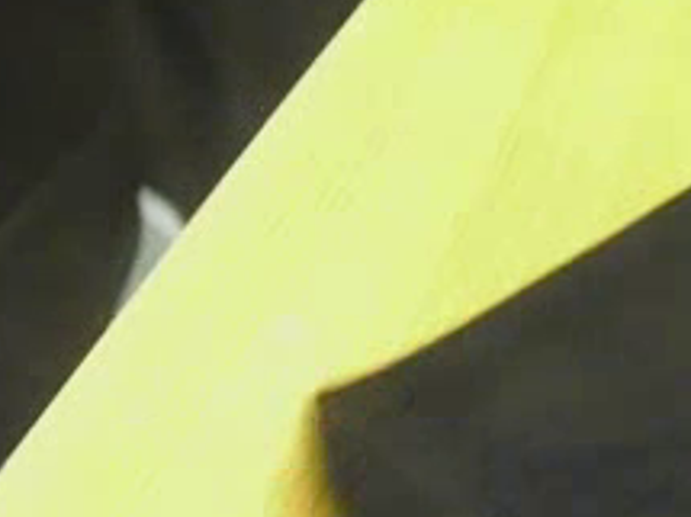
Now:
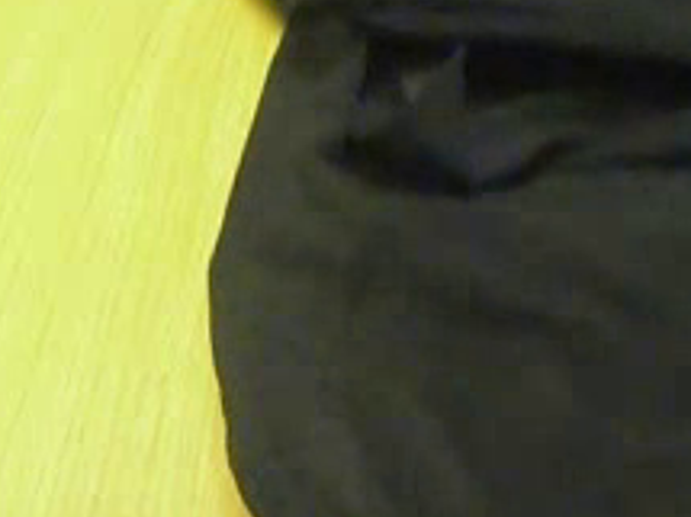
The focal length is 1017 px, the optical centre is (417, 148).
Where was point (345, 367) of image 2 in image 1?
out of view
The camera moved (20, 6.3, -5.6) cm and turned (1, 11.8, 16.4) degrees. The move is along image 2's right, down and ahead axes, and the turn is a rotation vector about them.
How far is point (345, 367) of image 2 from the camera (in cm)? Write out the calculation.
Match in image 1: out of view, so can't triangulate
Estimated depth ≈ 26.0 cm
